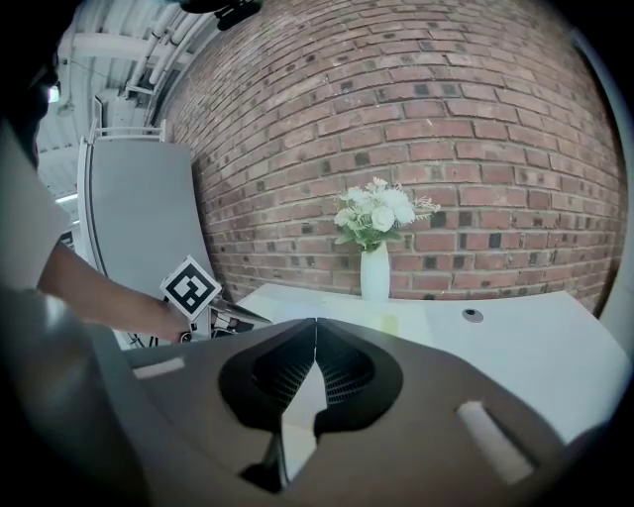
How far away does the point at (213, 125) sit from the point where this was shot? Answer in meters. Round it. 0.52
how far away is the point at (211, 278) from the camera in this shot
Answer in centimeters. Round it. 19
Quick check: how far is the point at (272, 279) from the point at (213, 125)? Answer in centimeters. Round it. 82
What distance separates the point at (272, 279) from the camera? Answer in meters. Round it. 0.62
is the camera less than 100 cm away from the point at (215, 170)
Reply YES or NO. YES.
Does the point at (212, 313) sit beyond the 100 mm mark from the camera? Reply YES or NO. YES.
